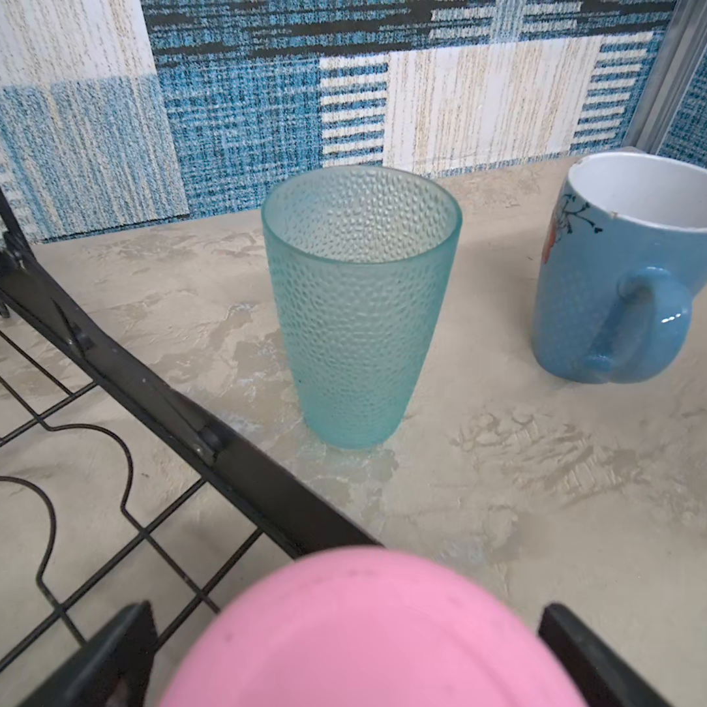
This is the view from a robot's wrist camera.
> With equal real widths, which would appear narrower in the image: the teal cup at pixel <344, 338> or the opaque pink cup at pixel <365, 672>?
the teal cup
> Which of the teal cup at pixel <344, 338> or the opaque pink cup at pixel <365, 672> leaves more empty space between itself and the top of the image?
the opaque pink cup
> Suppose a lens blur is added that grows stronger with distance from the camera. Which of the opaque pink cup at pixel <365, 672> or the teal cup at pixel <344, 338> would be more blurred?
the teal cup
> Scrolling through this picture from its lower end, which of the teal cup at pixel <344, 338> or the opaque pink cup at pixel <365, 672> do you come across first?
the opaque pink cup
